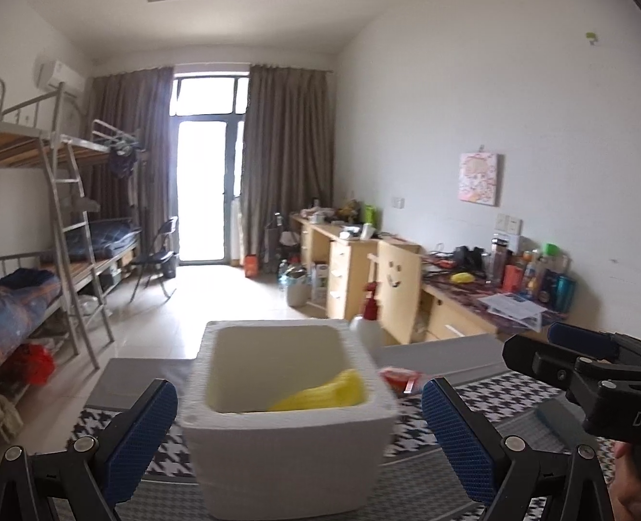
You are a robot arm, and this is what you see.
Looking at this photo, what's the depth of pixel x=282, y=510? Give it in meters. approx. 0.21 metres
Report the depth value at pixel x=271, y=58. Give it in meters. approx. 3.23 metres
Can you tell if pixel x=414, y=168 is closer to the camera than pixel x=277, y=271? yes
